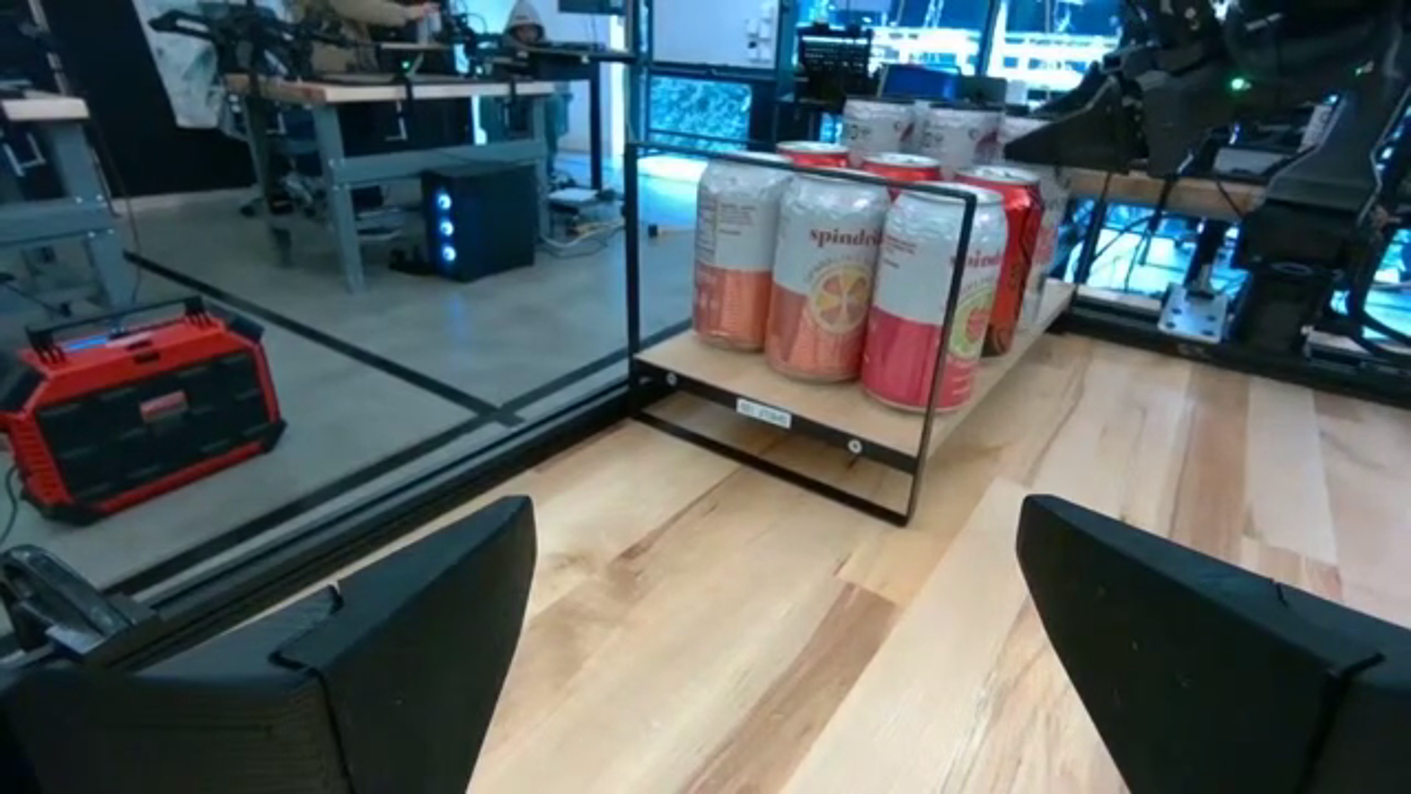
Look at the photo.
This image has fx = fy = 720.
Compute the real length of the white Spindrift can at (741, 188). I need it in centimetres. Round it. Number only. 11
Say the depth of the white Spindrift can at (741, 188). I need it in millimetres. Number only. 411
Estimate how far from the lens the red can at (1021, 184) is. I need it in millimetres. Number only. 431
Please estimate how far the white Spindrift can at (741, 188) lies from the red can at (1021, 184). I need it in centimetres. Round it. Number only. 17
